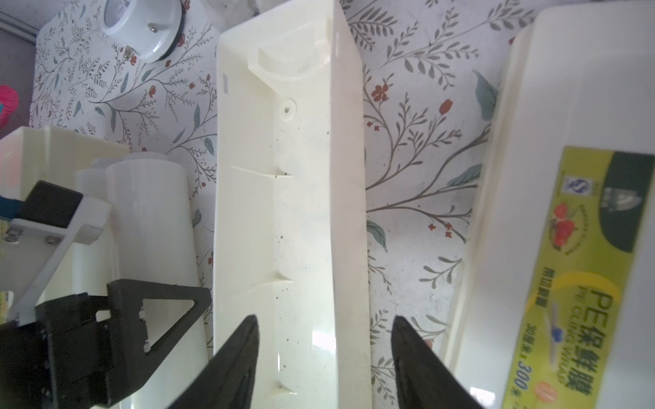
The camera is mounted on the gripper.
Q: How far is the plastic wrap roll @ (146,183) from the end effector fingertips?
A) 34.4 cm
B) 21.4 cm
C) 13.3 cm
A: B
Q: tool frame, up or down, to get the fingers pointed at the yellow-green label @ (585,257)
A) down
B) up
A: B
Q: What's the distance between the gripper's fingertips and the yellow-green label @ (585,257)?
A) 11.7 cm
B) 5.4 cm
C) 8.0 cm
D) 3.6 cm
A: A
